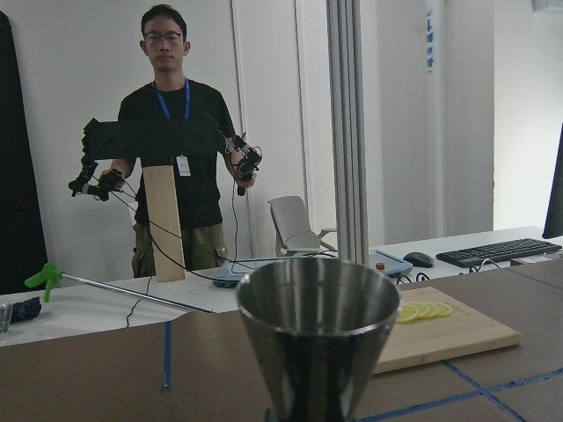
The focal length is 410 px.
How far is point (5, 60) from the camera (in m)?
2.23
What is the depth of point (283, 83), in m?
2.72
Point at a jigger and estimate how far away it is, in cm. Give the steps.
Position in the image: (305, 360)
Endpoints: (250, 339), (385, 339)
Apparent size = 385 - 250 = 135 px
Physical size ~ 5.9 cm
Depth = focal length * physical size / apparent size = 410 * 5.9 / 135 = 17.9 cm
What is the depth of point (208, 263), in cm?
183.7
